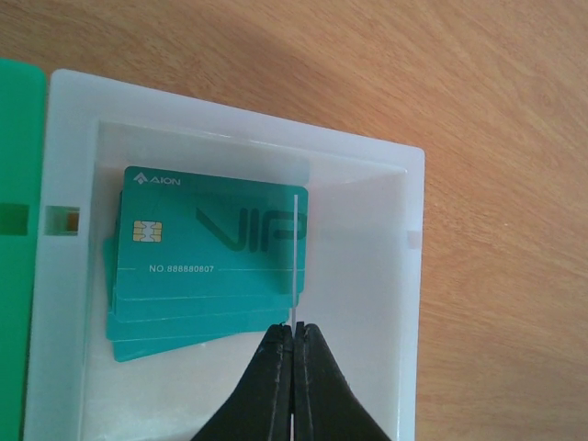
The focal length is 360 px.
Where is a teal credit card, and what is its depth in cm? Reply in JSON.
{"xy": [200, 236], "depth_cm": 15.7}
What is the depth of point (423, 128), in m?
0.245
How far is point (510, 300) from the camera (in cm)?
28.9
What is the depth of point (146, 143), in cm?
10.8
